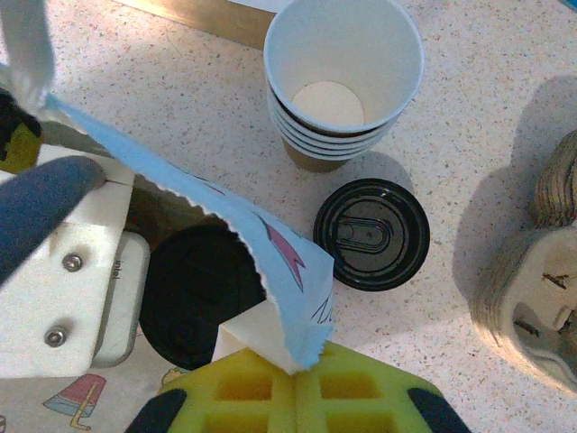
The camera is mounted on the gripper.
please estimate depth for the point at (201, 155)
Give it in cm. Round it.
33

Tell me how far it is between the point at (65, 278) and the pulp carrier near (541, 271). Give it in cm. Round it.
28

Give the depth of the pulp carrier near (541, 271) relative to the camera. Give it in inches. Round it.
10

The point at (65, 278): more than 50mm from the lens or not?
yes

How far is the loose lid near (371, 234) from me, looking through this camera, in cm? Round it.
29

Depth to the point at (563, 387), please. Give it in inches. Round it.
9

